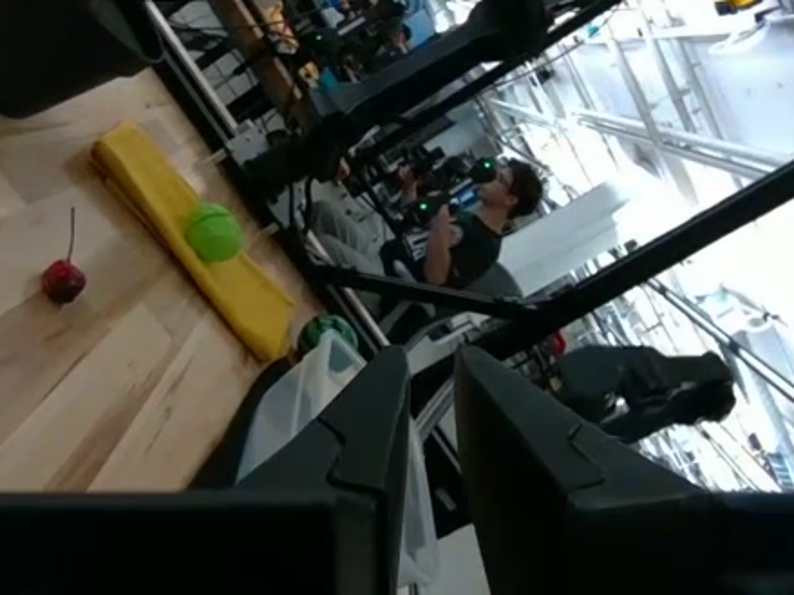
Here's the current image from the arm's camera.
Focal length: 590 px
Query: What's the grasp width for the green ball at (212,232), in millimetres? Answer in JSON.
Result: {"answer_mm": 51}
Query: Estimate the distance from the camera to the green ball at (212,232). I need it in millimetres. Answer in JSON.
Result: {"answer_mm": 503}
